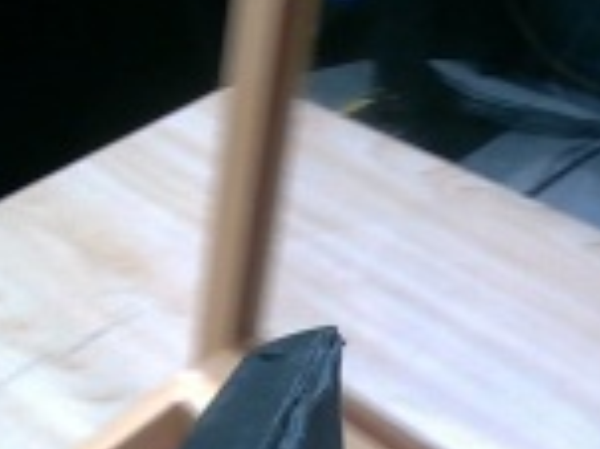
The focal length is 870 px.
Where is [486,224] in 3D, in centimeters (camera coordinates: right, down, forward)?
(10.7, -0.1, 49.2)

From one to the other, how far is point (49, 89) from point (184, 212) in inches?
35.96

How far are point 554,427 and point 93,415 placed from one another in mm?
215

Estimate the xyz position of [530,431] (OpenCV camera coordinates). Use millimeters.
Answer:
(101, 91, 368)

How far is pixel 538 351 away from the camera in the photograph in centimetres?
40.5

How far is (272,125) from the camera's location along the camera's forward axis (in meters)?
0.29

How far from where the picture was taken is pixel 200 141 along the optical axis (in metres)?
0.61

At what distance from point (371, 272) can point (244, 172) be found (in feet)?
0.63

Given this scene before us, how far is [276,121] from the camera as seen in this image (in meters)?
0.29

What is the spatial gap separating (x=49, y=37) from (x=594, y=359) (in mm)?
1139

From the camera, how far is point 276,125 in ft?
0.96

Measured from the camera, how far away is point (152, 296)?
488 millimetres

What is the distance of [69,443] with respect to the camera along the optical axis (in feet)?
1.36

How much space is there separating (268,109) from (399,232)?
22.4 centimetres

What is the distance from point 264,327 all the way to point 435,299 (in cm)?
15.3

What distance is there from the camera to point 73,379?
0.45 metres

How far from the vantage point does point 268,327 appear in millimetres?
321

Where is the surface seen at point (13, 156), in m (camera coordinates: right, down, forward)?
(-0.403, -0.092, 1.392)
